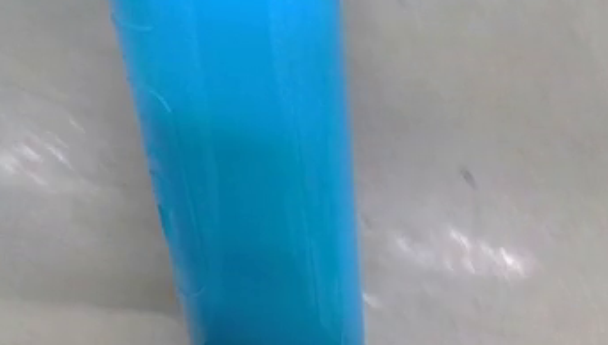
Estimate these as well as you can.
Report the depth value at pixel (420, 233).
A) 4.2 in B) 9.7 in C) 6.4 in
C
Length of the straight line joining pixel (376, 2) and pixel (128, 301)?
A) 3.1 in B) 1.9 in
A
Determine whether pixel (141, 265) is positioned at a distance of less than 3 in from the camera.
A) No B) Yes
A
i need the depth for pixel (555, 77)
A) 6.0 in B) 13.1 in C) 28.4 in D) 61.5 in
A
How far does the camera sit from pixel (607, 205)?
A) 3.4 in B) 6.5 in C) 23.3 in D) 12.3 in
B
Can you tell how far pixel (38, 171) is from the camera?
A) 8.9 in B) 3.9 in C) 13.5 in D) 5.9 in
D
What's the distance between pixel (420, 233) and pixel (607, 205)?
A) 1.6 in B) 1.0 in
A
